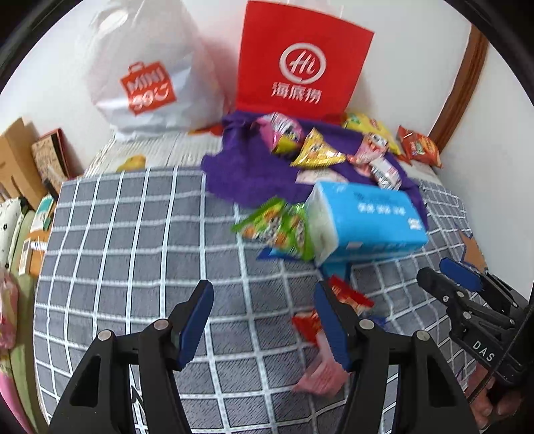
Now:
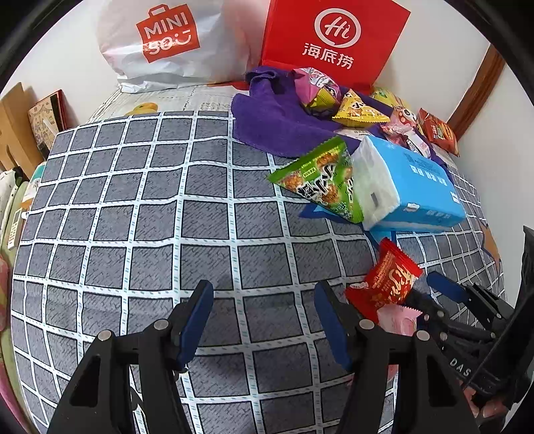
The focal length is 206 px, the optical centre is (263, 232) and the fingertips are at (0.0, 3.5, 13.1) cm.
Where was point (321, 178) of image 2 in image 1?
[270, 228]
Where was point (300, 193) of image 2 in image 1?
[256, 240]
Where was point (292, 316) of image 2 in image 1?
[246, 337]
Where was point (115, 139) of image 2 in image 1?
[112, 195]
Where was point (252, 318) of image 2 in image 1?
[216, 338]
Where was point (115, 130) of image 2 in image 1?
[111, 186]
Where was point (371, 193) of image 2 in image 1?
[320, 234]
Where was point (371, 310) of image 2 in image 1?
[314, 334]
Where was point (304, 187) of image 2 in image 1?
[257, 236]
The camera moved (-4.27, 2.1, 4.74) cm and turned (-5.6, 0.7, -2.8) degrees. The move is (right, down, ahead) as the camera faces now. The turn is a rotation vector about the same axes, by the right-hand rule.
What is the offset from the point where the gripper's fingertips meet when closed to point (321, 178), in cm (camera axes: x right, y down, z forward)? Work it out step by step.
In image 1: (270, 228)
Lens distortion: too large to triangulate
Depth by eye: about 15.8 cm
Right of the camera: about 4.7 cm
Down from the camera: about -4.3 cm
From the fingertips = (right, down, depth) - fingertips = (4.7, -4.3, 15.8) - (0.0, 3.5, 13.1) = (4.7, -7.8, 2.7) cm
Would closing now pinch that exact spot? no
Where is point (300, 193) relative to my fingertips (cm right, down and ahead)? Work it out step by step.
In image 1: (256, 240)
Lens distortion: small
With the camera's turn undone = (256, 240) rotated by (5.6, -0.7, 2.8) degrees = (254, 219)
Shift in x = 254 - 300 = -46 px
Pixels from centre = 254 - 263 = -9 px
Depth = (focal length * move right - pixels from centre * move ahead) / shift = (206 * (-4.27) - (-9) * 4.74) / (-46) = (-879.62 - (-42.66)) / (-46) = -836.96 / (-46) = 18.2 cm
Right of the camera = (x - centre x) * depth / focal length = (300 - 263) * 18.2 / 206 = 3.3 cm
Down from the camera = (y - centre y) * depth / focal length = (193 - 232) * 18.2 / 206 = -3.4 cm
From the fingertips = (right, down, depth) - fingertips = (3.3, -3.4, 18.2) - (0.0, 3.5, 13.1) = (3.3, -6.9, 5.1) cm
Would closing now pinch that exact spot? no
